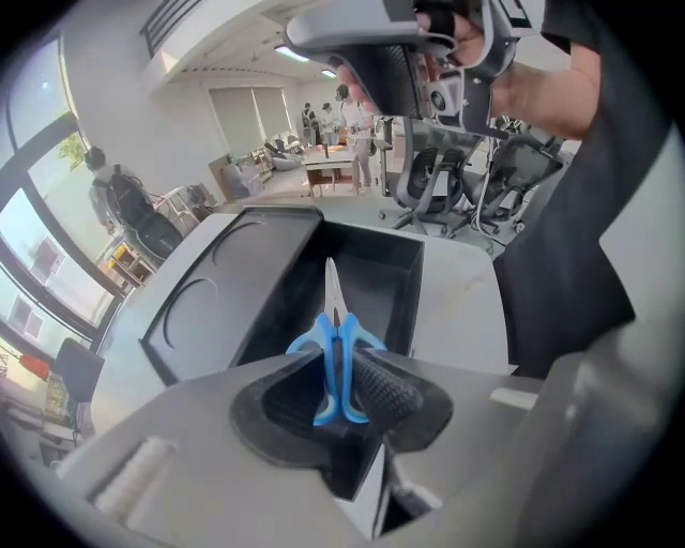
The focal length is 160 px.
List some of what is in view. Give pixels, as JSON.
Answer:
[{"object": "scissors", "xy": [334, 340]}]

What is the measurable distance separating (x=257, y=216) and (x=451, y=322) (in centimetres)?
30.2

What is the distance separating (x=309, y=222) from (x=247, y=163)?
3896 millimetres

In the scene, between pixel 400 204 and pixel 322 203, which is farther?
pixel 322 203

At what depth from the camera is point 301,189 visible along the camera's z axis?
2663mm

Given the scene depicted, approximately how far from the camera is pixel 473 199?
92.1 centimetres

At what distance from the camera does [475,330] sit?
0.533ft

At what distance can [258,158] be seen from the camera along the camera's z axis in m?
3.50

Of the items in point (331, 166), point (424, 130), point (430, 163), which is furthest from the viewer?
point (331, 166)

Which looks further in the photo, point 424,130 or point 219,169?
point 219,169

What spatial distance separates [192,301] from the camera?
0.486ft

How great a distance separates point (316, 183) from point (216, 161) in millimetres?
2405

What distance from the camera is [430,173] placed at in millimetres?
800

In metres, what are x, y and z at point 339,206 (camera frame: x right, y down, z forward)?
(0.019, -0.779, 1.894)

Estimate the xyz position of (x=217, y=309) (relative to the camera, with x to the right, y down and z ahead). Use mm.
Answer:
(-121, 41, 139)

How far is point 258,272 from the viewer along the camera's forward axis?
0.16 meters

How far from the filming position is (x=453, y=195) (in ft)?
2.90

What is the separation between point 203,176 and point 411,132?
346.5 cm
